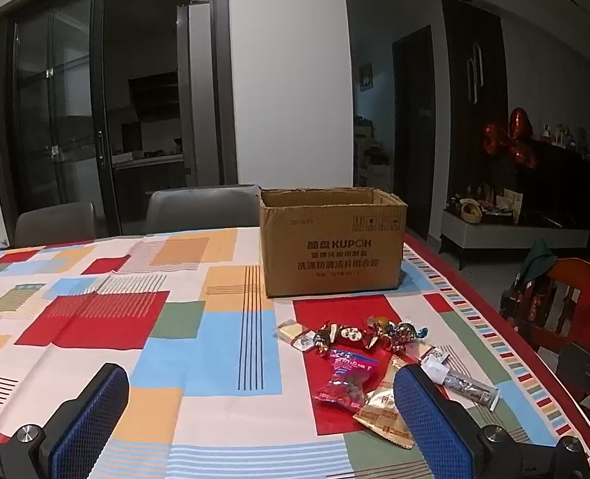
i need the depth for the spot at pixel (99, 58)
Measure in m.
1.325 m
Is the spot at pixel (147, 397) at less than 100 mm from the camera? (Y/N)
N
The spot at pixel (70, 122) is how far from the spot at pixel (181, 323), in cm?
169.4 cm
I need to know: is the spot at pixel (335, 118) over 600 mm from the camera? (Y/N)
Y
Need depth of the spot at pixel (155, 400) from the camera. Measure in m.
0.295 m
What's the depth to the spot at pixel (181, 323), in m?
0.443 m
